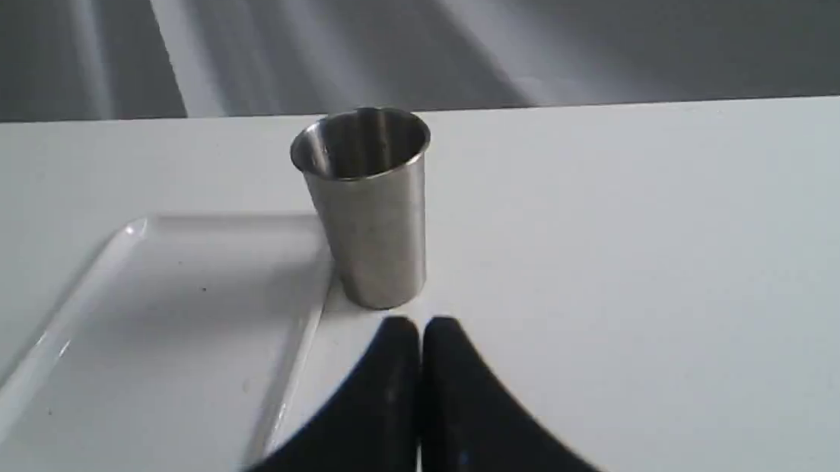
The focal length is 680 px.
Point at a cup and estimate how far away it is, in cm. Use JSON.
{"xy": [368, 206], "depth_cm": 41.7}
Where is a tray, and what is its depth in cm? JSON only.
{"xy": [154, 345], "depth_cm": 47.7}
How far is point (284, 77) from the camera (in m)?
1.032
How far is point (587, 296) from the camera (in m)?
0.479
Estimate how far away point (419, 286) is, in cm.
49.1
